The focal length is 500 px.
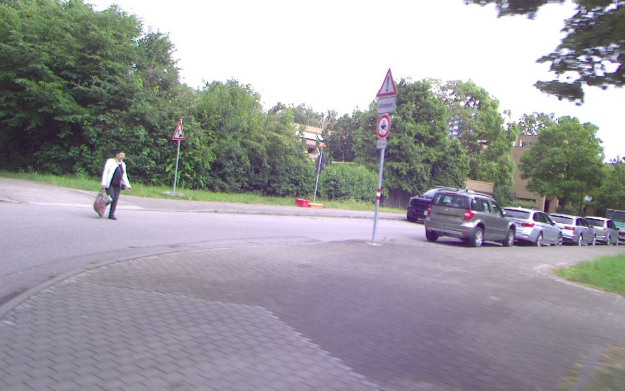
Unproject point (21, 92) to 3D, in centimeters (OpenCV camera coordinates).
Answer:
(-1299, -444, 2339)

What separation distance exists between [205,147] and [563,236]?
16.2 metres

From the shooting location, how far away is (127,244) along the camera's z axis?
9330 mm

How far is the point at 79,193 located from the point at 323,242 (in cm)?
897

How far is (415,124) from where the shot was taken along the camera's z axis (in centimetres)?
3689

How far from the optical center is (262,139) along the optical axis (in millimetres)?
25301

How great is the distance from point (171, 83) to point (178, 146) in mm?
2783

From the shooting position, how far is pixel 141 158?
21.9 meters

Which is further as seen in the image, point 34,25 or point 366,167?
point 366,167

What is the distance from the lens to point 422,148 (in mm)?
36466

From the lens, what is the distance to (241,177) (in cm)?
2552

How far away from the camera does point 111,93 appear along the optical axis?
22026 mm

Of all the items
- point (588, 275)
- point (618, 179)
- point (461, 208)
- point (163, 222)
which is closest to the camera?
point (588, 275)

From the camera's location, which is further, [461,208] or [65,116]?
[65,116]

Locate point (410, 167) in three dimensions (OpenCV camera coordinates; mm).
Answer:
(7178, -1976, 36340)

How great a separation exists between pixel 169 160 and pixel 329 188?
11.0 meters

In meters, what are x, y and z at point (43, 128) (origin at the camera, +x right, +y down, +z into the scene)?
(-12.07, -2.90, 23.45)

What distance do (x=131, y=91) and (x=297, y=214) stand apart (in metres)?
8.57

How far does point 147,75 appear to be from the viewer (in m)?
22.5

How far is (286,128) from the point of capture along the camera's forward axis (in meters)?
26.8

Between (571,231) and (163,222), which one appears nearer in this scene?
(163,222)

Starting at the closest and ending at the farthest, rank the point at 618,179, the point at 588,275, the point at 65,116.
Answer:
the point at 588,275
the point at 65,116
the point at 618,179

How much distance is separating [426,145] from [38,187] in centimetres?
2723
